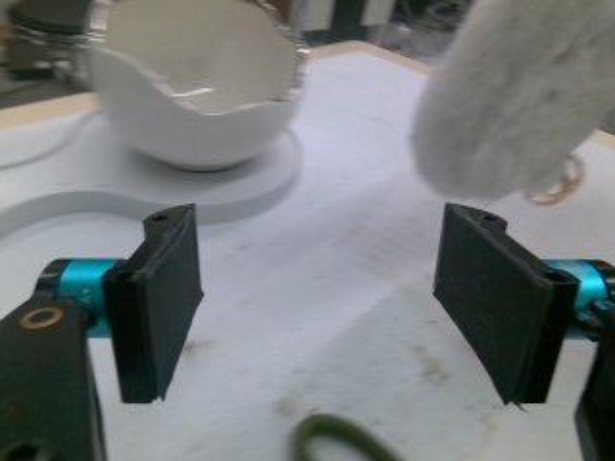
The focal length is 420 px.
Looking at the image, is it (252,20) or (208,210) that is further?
(252,20)

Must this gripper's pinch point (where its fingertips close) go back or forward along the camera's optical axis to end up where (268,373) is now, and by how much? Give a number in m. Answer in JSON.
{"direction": "forward", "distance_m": 0.073}

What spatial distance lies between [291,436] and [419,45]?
135.31 inches

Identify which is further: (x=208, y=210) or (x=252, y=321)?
(x=208, y=210)

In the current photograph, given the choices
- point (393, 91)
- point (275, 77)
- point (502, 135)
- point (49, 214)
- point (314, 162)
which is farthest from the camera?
point (393, 91)

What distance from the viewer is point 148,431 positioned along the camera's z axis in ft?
0.513

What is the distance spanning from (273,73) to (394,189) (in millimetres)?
129

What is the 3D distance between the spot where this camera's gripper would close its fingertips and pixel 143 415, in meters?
0.107

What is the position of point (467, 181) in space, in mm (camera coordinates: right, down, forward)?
(77, -24, 205)

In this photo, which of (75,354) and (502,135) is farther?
(502,135)

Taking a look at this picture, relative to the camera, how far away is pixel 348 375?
0.193 meters

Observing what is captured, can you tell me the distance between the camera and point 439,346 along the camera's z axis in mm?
217

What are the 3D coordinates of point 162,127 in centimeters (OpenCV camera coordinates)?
(-8.1, -5.7, 22.6)

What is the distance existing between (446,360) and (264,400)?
0.310 feet

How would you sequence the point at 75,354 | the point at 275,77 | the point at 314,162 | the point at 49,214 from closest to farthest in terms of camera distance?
the point at 75,354, the point at 49,214, the point at 275,77, the point at 314,162

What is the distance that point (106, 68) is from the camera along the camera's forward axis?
21.4 cm

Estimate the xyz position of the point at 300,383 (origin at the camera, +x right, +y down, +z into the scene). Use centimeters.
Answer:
(-0.3, 6.8, 18.5)

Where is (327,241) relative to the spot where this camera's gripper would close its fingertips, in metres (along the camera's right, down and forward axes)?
(0.009, 0.000, 0.153)

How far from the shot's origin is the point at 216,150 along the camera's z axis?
0.806ft

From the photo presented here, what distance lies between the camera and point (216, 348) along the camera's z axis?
190 mm

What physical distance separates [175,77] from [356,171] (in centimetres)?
15.8

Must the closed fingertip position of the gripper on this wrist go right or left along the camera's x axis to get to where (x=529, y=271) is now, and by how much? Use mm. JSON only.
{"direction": "right", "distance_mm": 37}

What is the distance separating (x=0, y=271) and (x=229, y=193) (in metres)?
0.132

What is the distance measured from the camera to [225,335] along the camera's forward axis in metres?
0.197

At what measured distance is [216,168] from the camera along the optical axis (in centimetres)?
27.2

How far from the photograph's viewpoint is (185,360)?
0.183 m

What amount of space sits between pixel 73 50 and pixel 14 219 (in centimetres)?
81.6
